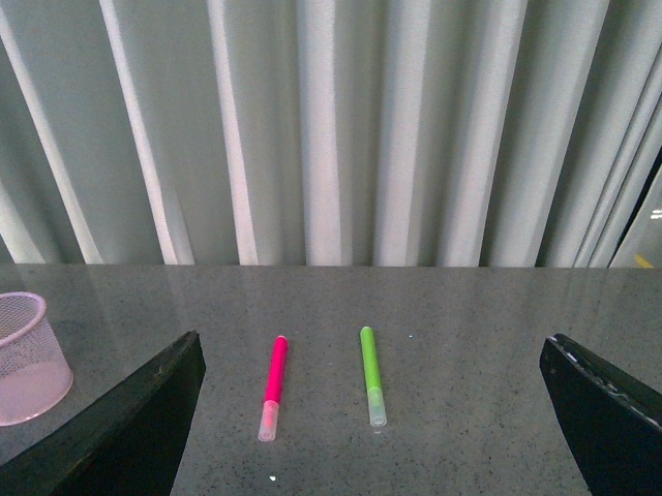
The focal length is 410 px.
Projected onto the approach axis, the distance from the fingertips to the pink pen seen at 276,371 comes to 24.5 cm.
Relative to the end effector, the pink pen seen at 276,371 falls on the left.
